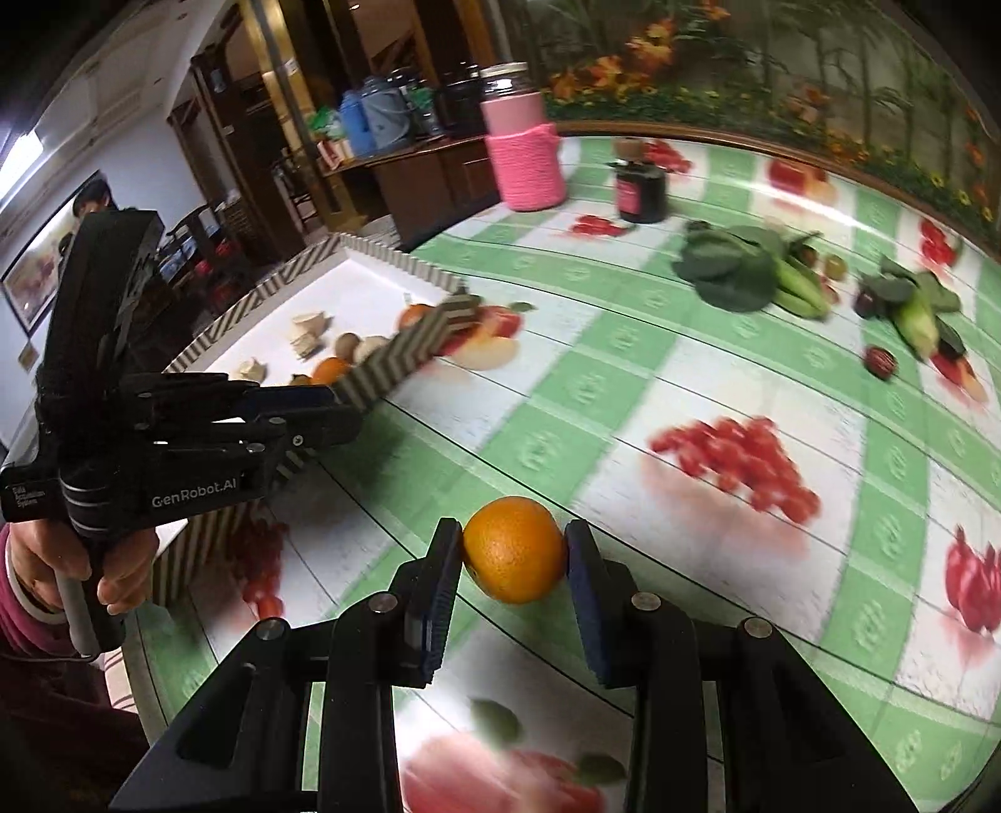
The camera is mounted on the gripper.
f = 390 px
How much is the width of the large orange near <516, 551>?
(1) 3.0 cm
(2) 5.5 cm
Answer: (1) 3.0 cm
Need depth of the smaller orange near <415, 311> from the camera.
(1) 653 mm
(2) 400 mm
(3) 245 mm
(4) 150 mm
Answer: (3) 245 mm
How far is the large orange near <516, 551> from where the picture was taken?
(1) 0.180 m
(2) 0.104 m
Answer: (2) 0.104 m
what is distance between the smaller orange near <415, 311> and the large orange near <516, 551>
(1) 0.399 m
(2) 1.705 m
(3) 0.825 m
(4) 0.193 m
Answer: (4) 0.193 m
